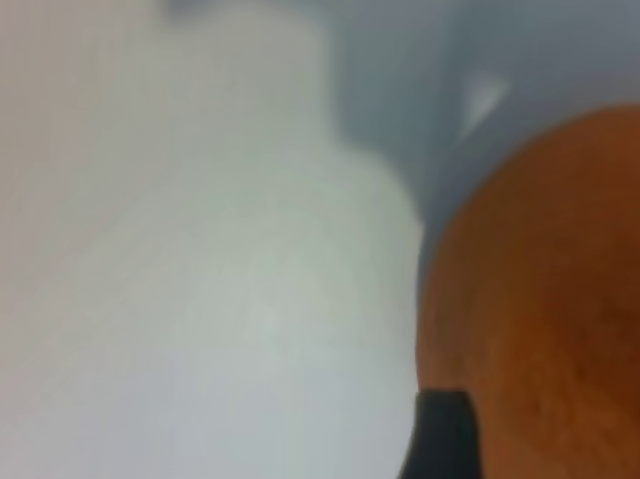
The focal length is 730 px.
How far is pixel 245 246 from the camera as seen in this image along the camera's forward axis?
0.613ft

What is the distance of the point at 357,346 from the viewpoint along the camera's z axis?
0.630 ft

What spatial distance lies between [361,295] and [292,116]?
4.9 cm

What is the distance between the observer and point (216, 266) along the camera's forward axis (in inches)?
7.45

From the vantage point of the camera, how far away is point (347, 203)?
7.21 inches

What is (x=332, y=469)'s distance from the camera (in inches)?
7.93

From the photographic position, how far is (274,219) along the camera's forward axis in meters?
0.18

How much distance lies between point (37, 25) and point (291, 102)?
63 mm

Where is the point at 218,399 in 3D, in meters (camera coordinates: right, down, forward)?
(-0.027, 0.042, 0.198)

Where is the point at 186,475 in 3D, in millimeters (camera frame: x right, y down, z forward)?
(-36, 64, 204)

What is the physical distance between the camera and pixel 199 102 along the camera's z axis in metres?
0.18

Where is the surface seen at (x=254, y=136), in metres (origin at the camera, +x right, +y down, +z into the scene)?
(-0.016, -0.025, 0.180)

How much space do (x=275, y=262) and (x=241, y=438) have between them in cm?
5.0

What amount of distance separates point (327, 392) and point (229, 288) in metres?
0.04

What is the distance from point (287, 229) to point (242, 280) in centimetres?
1.8

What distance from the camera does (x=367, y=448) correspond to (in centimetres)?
19.9

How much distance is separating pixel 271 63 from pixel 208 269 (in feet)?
0.18

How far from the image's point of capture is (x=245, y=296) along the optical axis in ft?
0.62
